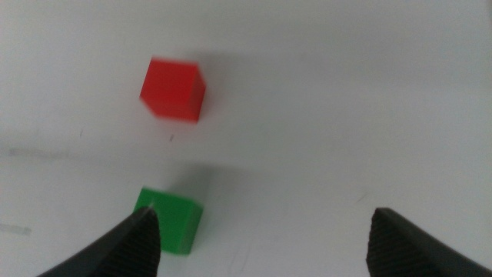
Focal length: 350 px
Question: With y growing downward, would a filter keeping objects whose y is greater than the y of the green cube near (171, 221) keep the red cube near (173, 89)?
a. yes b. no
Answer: b. no

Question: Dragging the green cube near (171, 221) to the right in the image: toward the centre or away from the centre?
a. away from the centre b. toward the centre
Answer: b. toward the centre

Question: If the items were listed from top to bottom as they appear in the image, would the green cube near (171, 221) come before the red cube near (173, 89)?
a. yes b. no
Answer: b. no

